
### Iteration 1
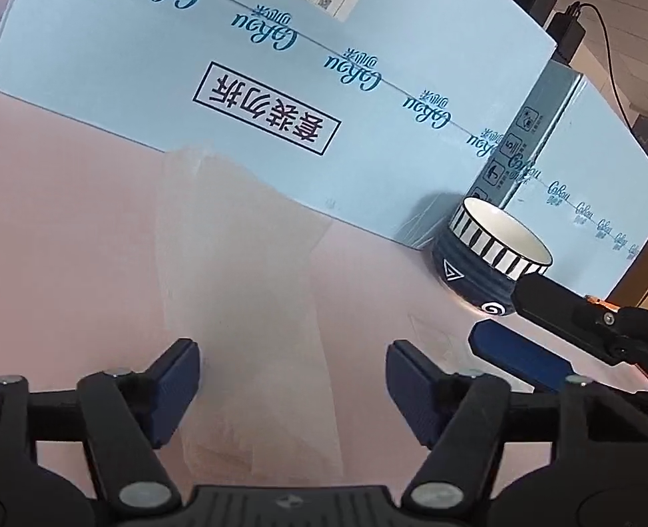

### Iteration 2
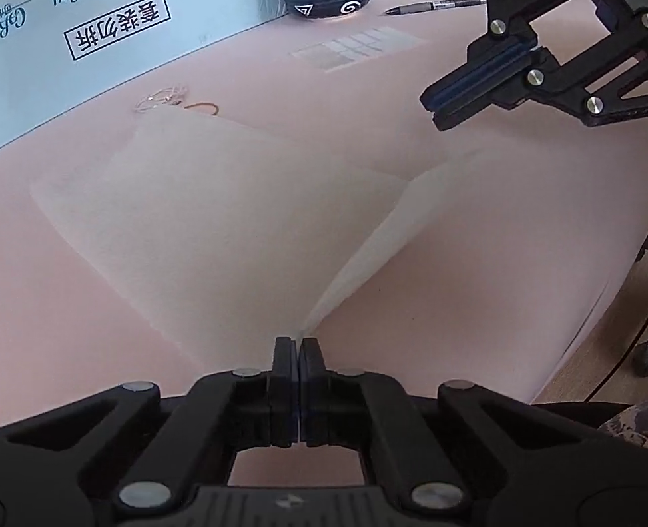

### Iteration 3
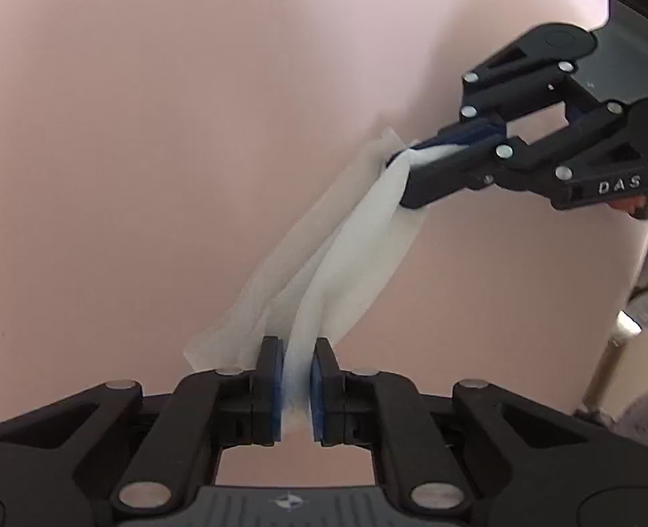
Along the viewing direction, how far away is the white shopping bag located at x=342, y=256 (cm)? 17.7 cm
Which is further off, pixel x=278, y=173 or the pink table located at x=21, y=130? pixel x=278, y=173
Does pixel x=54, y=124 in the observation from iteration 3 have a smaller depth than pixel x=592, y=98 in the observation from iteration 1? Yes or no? yes
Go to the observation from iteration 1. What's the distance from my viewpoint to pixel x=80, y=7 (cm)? 30.6 cm
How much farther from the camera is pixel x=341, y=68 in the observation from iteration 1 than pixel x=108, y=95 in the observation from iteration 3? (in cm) 24.4 cm
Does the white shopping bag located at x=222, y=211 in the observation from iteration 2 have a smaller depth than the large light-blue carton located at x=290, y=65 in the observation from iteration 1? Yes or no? yes
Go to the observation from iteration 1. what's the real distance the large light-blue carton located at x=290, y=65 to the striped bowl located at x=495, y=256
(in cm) 24.7 cm
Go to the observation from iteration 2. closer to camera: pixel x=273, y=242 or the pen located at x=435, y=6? pixel x=273, y=242
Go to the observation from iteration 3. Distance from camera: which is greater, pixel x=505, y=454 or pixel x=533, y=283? pixel x=533, y=283
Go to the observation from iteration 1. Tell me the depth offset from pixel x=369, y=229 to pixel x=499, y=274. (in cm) -6.8 cm
